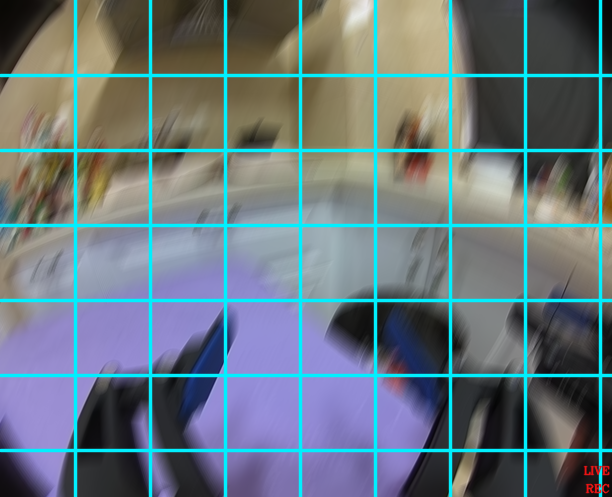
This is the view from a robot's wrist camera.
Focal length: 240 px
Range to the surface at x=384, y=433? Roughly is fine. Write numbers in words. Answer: Eighteen centimetres
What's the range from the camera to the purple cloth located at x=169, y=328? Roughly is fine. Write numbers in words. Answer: Thirty-one centimetres
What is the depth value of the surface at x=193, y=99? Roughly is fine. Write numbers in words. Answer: Eighty-five centimetres
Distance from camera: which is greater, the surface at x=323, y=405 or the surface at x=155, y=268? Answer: The surface at x=155, y=268
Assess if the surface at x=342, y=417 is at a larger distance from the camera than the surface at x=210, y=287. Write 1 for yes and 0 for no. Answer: 0
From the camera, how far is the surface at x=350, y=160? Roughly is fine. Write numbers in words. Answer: Eighty-four centimetres
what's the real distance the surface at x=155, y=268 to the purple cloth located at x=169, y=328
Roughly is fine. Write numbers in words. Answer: Thirty-six centimetres
